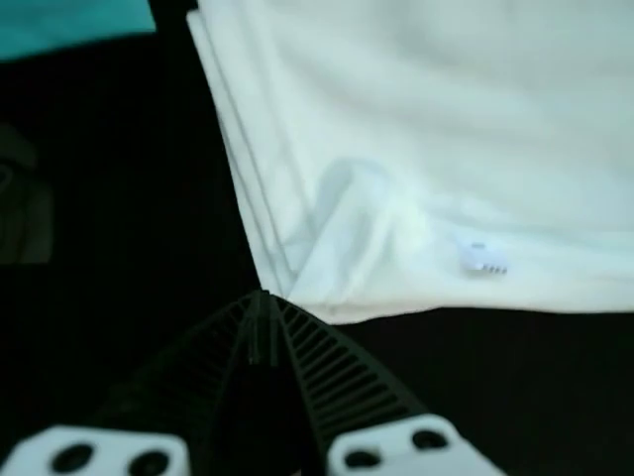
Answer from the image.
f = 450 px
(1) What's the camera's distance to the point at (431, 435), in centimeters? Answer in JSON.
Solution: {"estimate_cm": 7.4}
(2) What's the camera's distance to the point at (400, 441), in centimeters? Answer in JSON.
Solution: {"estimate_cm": 7.1}
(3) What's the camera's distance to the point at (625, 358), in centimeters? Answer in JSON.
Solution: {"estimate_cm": 18.4}
